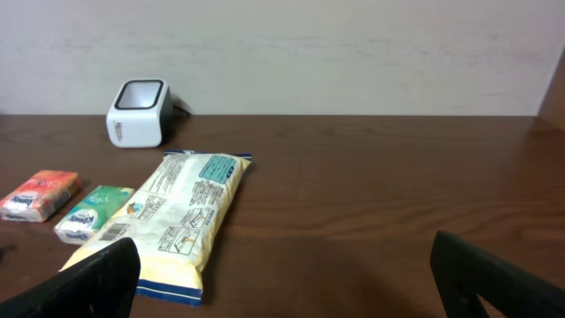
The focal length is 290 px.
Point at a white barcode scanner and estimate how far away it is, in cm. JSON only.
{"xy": [139, 114], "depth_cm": 46.5}
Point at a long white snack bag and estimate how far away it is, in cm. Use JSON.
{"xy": [171, 215], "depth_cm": 29.6}
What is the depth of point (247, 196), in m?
0.378
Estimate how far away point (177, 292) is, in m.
0.234
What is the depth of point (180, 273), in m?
0.237
